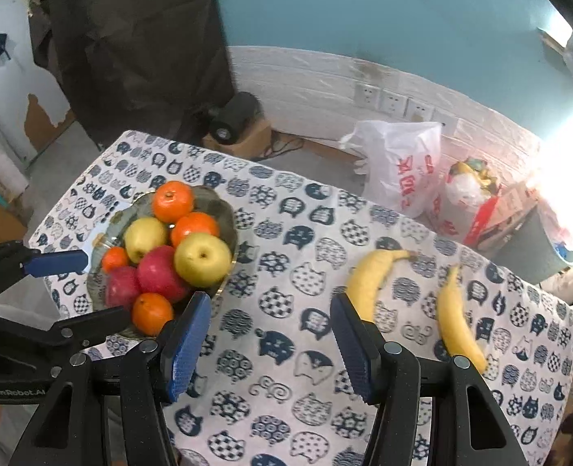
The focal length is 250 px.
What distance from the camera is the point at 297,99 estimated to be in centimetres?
83.5

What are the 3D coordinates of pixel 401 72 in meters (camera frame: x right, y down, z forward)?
(0.342, -0.464, 0.566)

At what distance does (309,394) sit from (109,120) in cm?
90.0

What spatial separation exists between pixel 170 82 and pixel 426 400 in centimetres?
97.0

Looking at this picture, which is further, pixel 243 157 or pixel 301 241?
pixel 243 157

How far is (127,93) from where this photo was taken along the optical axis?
1.739 feet

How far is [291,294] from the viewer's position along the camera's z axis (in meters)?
0.28

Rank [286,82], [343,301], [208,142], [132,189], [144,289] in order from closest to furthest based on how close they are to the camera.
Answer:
1. [343,301]
2. [144,289]
3. [132,189]
4. [286,82]
5. [208,142]

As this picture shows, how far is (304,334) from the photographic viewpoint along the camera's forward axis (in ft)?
0.87

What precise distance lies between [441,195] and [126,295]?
0.77m

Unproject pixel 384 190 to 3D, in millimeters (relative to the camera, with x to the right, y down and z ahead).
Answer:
(282, -121, 679)

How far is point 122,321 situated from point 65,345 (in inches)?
1.83

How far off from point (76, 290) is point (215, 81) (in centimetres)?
84.6

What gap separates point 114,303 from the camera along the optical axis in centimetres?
24.7

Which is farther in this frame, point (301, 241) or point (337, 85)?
point (337, 85)

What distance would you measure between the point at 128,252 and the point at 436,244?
0.43m

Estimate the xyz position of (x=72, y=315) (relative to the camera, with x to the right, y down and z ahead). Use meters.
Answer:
(-0.338, 0.132, 0.275)

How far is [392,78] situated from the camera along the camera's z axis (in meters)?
0.60

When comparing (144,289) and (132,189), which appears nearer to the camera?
(144,289)

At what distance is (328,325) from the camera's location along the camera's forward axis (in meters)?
0.28

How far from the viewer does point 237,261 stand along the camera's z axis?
1.089 ft

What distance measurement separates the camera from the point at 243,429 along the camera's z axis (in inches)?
8.09

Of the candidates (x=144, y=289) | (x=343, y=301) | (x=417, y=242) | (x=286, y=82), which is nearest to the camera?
(x=343, y=301)
